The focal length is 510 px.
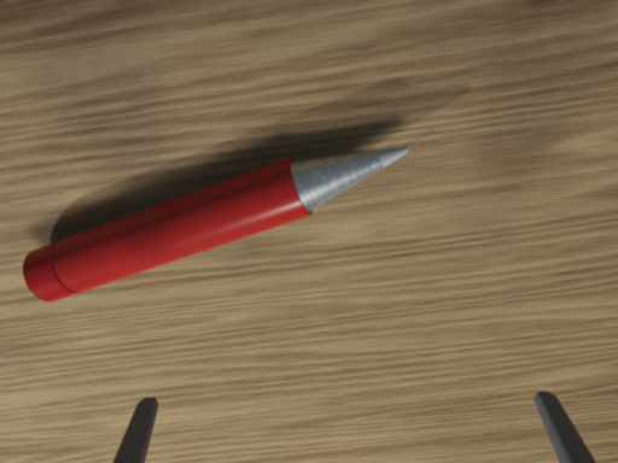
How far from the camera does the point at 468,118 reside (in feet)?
0.48

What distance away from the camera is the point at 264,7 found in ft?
0.41

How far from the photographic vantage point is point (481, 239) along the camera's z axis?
0.17 meters

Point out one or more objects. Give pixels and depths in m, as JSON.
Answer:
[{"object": "marker", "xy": [197, 222], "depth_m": 0.144}]

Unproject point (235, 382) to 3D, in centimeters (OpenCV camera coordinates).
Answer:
(-3.2, 6.6, 22.2)

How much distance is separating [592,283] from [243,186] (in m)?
0.14

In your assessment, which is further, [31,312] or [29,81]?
[31,312]

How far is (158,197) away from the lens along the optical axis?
15.8cm

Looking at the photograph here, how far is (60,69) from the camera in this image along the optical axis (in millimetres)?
132

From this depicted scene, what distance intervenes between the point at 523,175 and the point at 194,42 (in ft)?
0.34

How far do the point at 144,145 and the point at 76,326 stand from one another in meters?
0.09

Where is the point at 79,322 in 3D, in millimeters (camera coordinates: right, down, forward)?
(-88, 35, 194)

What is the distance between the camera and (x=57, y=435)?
24.4 centimetres

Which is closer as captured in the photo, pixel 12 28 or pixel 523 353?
pixel 12 28

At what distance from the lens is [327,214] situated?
165 millimetres

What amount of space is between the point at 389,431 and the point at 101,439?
14.0 centimetres

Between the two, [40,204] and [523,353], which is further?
[523,353]

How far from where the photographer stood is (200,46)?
130 mm
